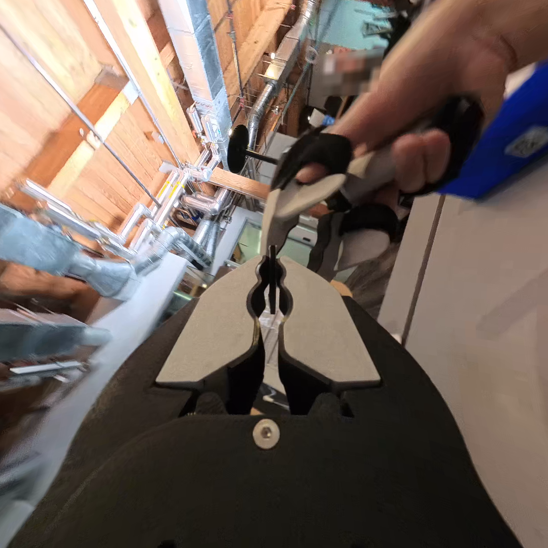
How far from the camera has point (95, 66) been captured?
2.146m

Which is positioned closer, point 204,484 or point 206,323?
point 204,484

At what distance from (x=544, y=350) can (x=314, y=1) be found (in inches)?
269.45

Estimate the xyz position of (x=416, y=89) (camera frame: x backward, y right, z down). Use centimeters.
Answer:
(-13.9, 8.6, -11.2)

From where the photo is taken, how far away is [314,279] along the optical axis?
106 mm

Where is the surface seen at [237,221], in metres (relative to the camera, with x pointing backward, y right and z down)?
(-4.586, -0.720, -1.056)

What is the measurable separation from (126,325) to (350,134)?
327.0 centimetres

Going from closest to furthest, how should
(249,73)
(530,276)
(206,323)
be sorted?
(206,323) → (530,276) → (249,73)

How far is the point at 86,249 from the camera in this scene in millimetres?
2664

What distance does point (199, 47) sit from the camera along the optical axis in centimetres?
214.3

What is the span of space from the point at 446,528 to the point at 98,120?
2936mm

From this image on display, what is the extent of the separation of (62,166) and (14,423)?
109.57 inches

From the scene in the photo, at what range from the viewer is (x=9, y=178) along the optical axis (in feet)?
6.176

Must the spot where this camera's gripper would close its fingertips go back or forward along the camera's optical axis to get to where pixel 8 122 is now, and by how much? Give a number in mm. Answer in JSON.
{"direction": "forward", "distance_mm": 1607}

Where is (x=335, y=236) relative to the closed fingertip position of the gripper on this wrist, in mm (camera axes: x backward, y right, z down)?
(-45, 51, -22)

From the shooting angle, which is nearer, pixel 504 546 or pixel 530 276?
pixel 504 546

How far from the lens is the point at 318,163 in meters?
0.153

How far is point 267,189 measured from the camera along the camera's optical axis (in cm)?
323.2

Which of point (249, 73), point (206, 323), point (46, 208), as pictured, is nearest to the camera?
point (206, 323)

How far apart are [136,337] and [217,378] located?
320.4 centimetres

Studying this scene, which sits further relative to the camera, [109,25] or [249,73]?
[249,73]

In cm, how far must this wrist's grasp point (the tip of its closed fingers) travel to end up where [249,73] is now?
514.4

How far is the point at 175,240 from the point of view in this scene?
2.939 meters

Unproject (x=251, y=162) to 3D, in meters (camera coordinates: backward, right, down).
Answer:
(-4.052, -0.390, -1.959)

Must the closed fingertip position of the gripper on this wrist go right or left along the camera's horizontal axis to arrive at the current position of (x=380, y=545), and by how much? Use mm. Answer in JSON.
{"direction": "right", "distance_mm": 18}

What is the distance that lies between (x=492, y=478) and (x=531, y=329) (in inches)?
6.10

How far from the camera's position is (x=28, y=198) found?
5.663ft
